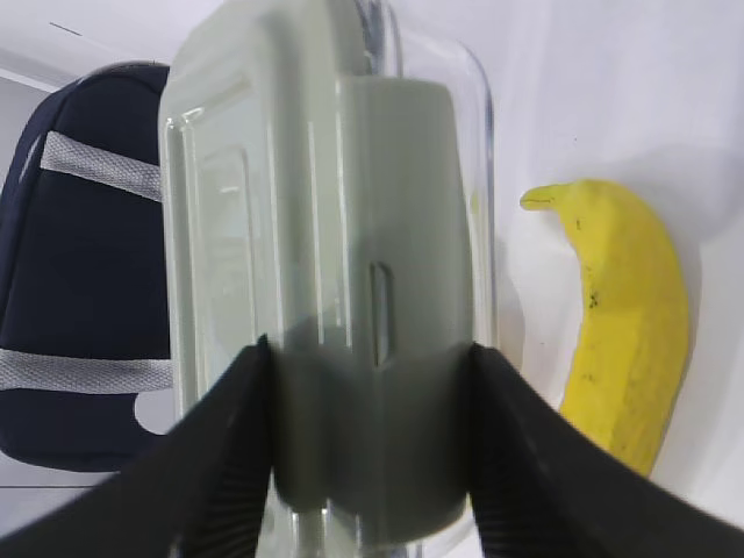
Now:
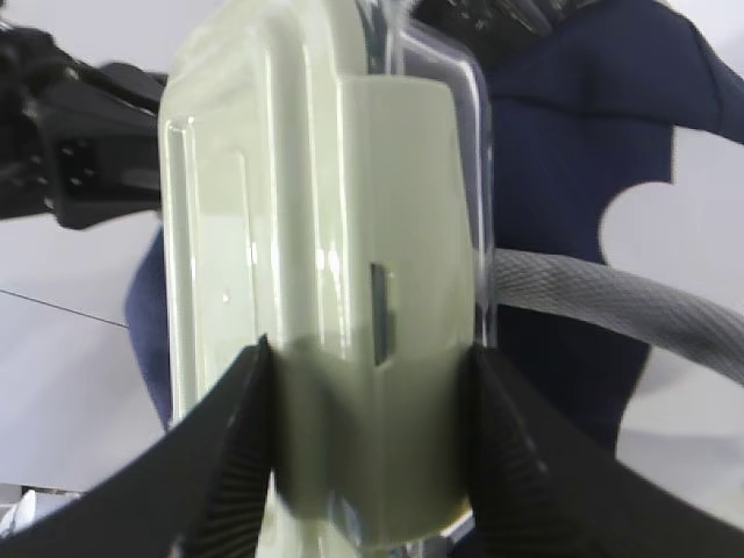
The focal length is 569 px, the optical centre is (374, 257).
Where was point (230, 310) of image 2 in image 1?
moved
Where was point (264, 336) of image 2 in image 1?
moved
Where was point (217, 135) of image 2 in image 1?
moved
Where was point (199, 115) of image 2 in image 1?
moved
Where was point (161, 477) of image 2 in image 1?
on the gripper
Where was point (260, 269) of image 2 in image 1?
moved
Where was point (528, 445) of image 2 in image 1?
on the gripper
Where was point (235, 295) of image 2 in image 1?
moved
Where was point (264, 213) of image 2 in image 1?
moved
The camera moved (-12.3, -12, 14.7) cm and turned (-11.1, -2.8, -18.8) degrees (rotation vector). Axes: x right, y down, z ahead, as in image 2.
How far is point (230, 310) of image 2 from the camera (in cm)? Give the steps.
In image 1: it moved, so can't triangulate
Depth ≈ 13.8 cm
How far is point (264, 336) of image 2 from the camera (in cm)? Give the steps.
In image 1: it moved, so can't triangulate
Depth ≈ 11.6 cm
